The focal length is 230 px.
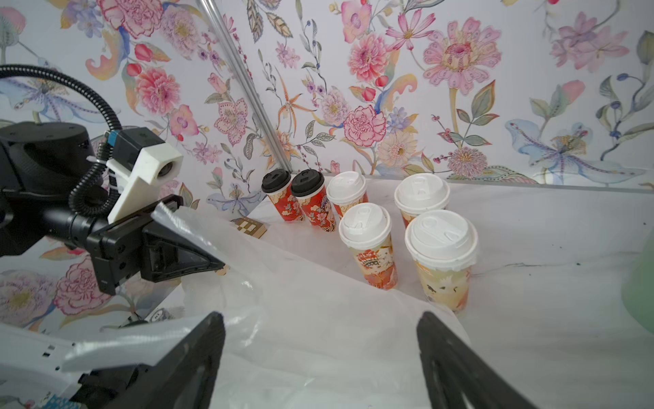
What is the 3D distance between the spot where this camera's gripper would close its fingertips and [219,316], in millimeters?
42

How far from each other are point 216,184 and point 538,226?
93.2cm

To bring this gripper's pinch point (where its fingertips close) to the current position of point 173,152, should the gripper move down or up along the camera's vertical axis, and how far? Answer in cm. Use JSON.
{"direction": "up", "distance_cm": 8.8}

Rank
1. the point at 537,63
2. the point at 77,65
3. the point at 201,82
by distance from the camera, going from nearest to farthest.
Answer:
the point at 537,63
the point at 77,65
the point at 201,82

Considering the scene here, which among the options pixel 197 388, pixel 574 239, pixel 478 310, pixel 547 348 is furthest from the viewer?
pixel 574 239

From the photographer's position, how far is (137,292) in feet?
2.347

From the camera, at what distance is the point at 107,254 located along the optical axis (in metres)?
0.199

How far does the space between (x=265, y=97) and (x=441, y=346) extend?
3.219 feet

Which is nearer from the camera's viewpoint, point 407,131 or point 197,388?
point 197,388

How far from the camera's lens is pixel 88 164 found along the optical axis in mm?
231

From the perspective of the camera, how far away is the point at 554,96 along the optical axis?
1.509 feet

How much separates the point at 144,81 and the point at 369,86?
2.181 feet

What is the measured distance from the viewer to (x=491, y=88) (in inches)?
20.10

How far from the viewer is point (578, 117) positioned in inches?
18.00

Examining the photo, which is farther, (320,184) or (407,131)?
(407,131)

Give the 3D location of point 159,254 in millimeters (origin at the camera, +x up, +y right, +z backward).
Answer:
(-55, -161, -231)

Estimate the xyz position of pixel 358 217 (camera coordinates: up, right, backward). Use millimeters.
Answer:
(-33, 67, -388)

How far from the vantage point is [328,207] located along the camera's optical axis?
0.593 m

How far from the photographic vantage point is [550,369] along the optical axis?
0.301m

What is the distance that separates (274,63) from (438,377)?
0.897 m

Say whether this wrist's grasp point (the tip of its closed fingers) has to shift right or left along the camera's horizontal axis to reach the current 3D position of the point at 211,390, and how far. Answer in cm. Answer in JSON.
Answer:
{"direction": "left", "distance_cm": 4.1}

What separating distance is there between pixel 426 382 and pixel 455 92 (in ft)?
2.049

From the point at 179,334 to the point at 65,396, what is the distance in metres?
0.346

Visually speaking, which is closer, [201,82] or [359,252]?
[359,252]

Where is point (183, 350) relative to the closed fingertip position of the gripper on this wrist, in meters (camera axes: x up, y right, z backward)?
(0.005, -0.044, 0.023)

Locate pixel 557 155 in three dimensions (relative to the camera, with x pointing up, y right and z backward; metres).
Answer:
(0.085, 0.533, -0.510)

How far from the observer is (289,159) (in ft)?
3.516
